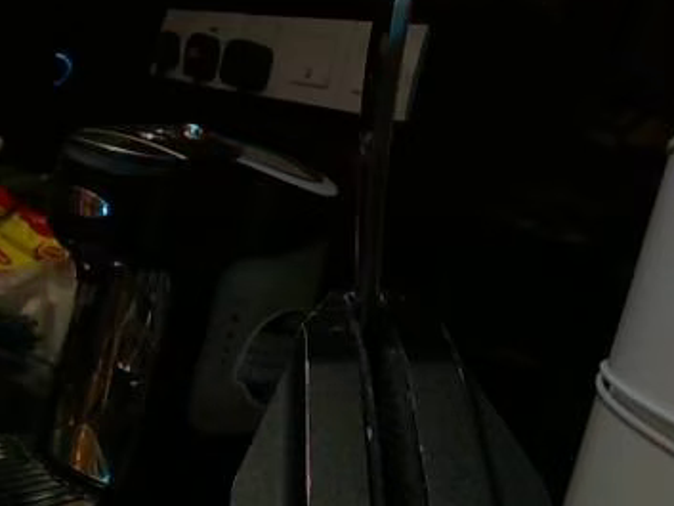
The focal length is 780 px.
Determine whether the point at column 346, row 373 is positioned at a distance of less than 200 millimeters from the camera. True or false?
true
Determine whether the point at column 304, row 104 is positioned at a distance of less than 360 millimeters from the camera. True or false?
false
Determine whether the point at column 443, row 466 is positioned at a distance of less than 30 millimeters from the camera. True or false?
false
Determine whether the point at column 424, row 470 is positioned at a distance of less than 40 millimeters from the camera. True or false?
false
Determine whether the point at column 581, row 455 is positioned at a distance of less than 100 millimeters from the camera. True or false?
false
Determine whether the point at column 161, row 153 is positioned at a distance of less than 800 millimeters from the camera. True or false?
true
